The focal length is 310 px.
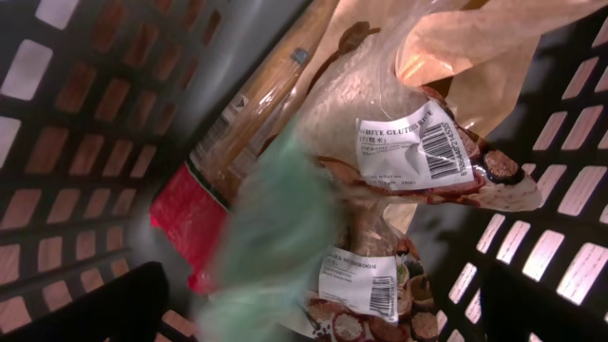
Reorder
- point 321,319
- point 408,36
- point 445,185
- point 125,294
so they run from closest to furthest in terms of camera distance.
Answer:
1. point 125,294
2. point 445,185
3. point 408,36
4. point 321,319

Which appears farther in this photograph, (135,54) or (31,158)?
(135,54)

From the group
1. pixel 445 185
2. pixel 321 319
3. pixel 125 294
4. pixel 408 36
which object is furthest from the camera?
pixel 321 319

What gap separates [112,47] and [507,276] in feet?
0.643

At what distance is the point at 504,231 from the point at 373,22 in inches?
5.66

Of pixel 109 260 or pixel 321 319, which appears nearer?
pixel 321 319

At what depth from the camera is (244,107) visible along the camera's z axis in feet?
0.667

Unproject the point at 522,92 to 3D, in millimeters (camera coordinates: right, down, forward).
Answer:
(150, -55, 212)

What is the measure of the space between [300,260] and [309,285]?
1.7 cm

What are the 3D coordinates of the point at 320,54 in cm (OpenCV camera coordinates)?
(0.9, -7.4, 19.5)

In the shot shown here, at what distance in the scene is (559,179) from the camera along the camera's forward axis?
0.529 ft

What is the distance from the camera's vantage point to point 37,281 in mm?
175

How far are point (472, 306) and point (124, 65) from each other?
238 millimetres

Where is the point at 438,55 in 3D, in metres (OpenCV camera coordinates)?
(0.073, -0.064, 0.168)

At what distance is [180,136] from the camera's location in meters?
0.237

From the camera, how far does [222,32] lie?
23.0cm

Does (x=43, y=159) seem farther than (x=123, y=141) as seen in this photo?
No

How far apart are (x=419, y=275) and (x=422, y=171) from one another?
0.267 feet

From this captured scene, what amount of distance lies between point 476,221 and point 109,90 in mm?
237

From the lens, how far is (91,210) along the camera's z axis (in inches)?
7.77

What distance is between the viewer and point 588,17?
0.194 meters

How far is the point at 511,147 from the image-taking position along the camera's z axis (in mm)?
206

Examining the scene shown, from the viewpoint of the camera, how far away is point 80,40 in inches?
5.67
